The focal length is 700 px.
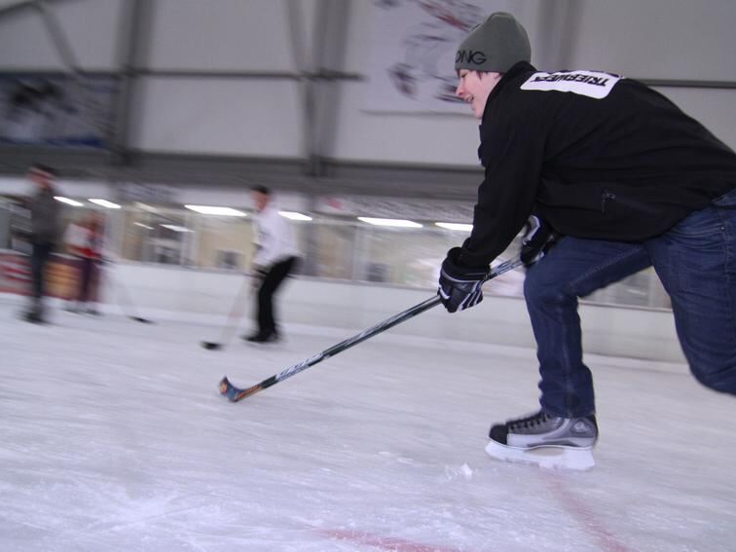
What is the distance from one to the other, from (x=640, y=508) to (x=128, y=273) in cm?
865

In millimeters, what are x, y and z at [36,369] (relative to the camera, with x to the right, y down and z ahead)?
(-1333, 376, 2847)

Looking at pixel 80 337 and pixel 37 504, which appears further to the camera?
pixel 80 337

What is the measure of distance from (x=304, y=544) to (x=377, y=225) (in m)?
7.82

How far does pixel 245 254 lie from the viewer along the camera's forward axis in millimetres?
9284

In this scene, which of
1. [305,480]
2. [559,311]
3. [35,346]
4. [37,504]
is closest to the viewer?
[37,504]

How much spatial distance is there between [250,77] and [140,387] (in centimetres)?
935

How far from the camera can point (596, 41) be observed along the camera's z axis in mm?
9718

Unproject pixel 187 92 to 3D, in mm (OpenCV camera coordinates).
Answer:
(-2978, -3036, 11641)

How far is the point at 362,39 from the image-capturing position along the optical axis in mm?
10682

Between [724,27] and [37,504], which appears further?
[724,27]

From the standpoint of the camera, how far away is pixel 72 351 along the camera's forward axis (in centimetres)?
366

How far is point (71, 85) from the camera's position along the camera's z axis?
12213 millimetres

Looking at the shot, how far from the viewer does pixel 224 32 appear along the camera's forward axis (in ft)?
37.5

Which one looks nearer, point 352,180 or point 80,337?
point 80,337

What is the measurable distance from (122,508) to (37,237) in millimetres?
4675

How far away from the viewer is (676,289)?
5.00 feet

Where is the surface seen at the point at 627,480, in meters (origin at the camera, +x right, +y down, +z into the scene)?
(0.65, 0.52, 1.76)

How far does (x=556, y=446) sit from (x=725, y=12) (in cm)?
954

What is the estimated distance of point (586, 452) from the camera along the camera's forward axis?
185 centimetres

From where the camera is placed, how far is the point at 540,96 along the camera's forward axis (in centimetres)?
152

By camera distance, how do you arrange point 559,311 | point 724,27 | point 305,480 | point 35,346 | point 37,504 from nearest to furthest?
point 37,504
point 305,480
point 559,311
point 35,346
point 724,27

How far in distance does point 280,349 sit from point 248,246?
4.36 m
